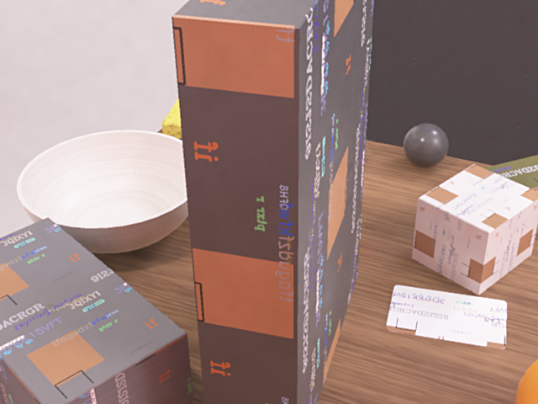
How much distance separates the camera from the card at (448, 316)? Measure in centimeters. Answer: 61.0 centimetres
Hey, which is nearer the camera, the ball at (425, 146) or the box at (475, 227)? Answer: the box
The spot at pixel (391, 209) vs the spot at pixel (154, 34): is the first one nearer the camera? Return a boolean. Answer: true
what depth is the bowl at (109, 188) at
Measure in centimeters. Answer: 74.9 centimetres
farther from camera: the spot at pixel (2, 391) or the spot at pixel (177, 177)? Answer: the spot at pixel (177, 177)
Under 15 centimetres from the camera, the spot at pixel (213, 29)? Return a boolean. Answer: false
